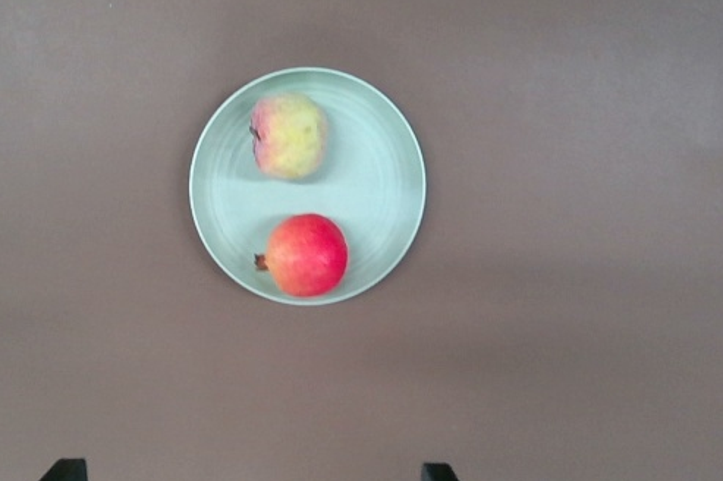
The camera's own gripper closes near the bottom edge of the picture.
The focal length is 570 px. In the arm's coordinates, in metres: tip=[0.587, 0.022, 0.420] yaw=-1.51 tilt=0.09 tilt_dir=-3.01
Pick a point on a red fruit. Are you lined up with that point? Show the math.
Red fruit: pixel (304, 258)
Going straight down, the gripper lands at: (278, 250)
Offset right in the picture ≈ 0.024 m
Offset up in the picture ≈ -0.006 m
Picture right, in the arm's axes = (cos(yaw), sin(yaw)) = (cos(-1.51), sin(-1.51)) = (0.061, -0.998)
Picture up, in the arm's axes = (-sin(yaw), cos(yaw)) = (0.998, 0.061)
Move = offset right × picture right + offset up × picture up = 0.024 × (0.061, -0.998) + (-0.006) × (0.998, 0.061) = (-0.005, -0.024) m
Target = tip + move = (0.587, 0.022) + (-0.005, -0.024) = (0.582, -0.002) m
Length of the move = √((-0.005)² + (-0.024)²) = 0.025 m
Lined up (within 0.02 m)? 0.025 ≥ 0.02, so no
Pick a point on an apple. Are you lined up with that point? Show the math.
Apple: pixel (288, 120)
Going straight down, the gripper lands at: (278, 250)
Offset right in the picture ≈ 0.011 m
Offset up in the picture ≈ 0.116 m
Picture right, in the arm's axes = (cos(yaw), sin(yaw)) = (cos(-1.51), sin(-1.51)) = (0.061, -0.998)
Picture up, in the arm's axes = (-sin(yaw), cos(yaw)) = (0.998, 0.061)
Move = offset right × picture right + offset up × picture up = 0.011 × (0.061, -0.998) + 0.116 × (0.998, 0.061) = (0.116, -0.004) m
Target = tip + move = (0.587, 0.022) + (0.116, -0.004) = (0.703, 0.018) m
Length of the move = √(0.116² + (-0.004)²) = 0.116 m
Lined up (within 0.02 m)? 0.116 ≥ 0.02, so no
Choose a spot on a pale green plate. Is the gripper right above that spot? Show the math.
Pale green plate: pixel (370, 185)
Going straight down, the gripper lands at: (278, 250)
Offset right in the picture ≈ 0.091 m
Offset up in the picture ≈ 0.055 m
Picture right, in the arm's axes = (cos(yaw), sin(yaw)) = (cos(-1.51), sin(-1.51)) = (0.061, -0.998)
Picture up, in the arm's axes = (-sin(yaw), cos(yaw)) = (0.998, 0.061)
Move = offset right × picture right + offset up × picture up = 0.091 × (0.061, -0.998) + 0.055 × (0.998, 0.061) = (0.060, -0.087) m
Target = tip + move = (0.587, 0.022) + (0.060, -0.087) = (0.647, -0.065) m
Length of the move = √(0.060² + (-0.087)²) = 0.106 m
Lined up (within 0.02 m)? 0.106 ≥ 0.02, so no
